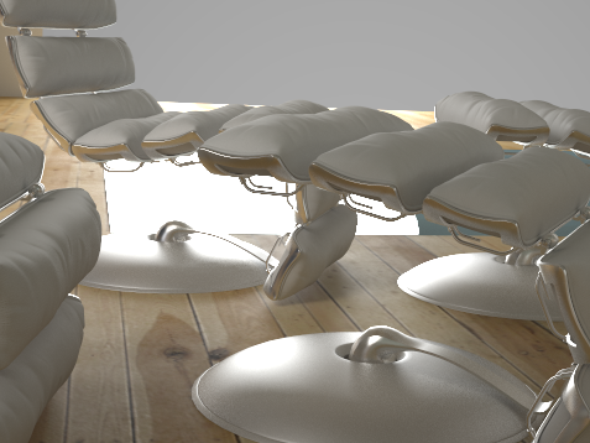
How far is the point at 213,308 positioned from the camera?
2.21 metres

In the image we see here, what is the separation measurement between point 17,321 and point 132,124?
3.95 ft

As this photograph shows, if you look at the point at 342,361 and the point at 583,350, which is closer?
the point at 583,350

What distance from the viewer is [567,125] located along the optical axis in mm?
2187

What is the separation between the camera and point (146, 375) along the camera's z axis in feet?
5.85

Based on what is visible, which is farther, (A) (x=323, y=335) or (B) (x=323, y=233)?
(B) (x=323, y=233)

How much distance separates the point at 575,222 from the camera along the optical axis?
3454mm

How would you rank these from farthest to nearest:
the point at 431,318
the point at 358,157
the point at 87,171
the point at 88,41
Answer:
the point at 87,171
the point at 88,41
the point at 431,318
the point at 358,157

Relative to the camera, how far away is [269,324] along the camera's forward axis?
211 centimetres

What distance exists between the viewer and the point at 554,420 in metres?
1.38

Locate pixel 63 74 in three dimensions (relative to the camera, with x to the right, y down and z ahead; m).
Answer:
(-0.50, -0.32, 2.40)

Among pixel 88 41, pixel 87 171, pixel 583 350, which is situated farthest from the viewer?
pixel 87 171

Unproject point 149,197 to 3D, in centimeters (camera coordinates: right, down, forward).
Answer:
(-47, -8, 357)

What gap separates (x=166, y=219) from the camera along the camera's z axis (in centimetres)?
318

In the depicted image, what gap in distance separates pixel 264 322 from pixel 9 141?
28.5 inches

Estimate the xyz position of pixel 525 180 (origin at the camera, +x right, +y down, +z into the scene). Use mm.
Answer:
(300, -54, 1413)

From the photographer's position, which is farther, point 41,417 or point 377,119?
point 377,119

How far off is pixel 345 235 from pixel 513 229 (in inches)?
49.3

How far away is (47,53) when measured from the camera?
7.71 feet

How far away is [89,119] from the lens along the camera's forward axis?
2.37m

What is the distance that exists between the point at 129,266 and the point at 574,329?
128 centimetres

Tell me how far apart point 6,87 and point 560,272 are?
6.88 m

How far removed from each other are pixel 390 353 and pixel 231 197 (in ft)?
6.62
